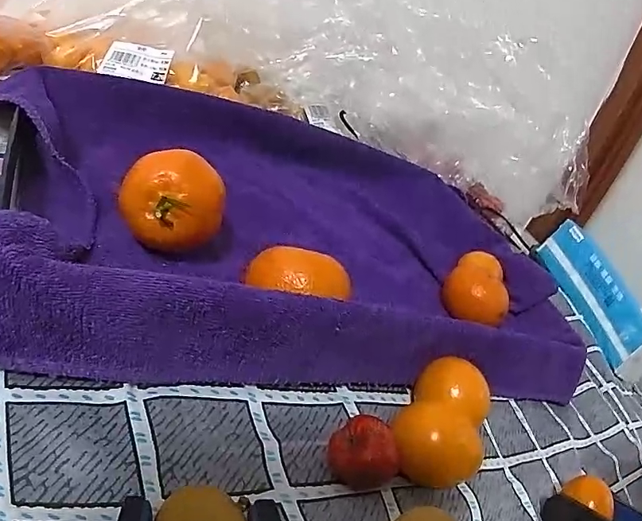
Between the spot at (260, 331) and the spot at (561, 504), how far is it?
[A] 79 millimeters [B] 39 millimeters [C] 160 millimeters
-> C
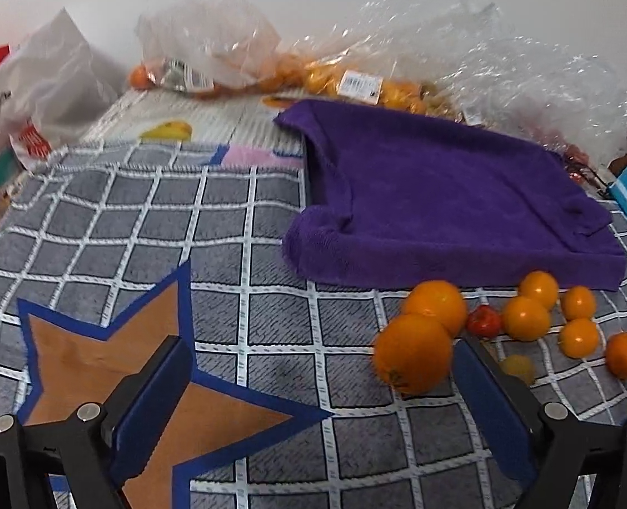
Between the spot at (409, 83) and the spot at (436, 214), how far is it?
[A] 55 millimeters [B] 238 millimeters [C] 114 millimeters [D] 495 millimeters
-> B
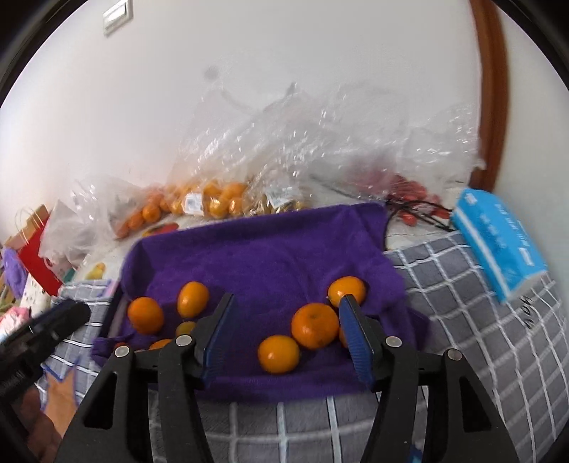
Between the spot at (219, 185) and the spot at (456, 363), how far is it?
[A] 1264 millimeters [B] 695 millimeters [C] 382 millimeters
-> C
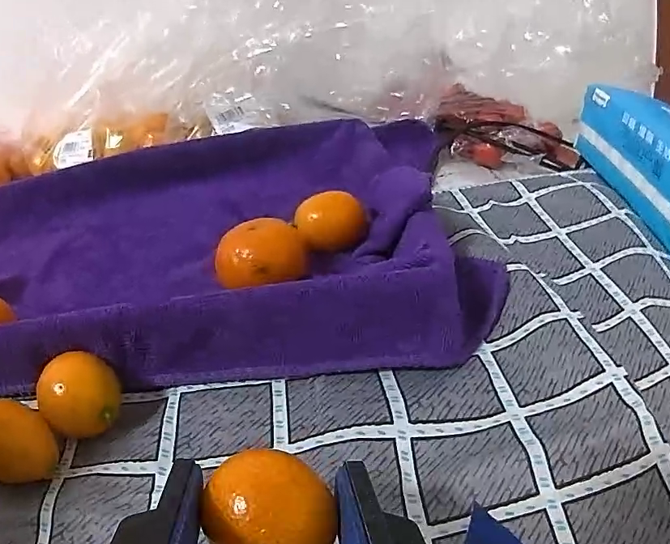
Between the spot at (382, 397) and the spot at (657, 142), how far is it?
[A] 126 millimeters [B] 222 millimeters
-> B
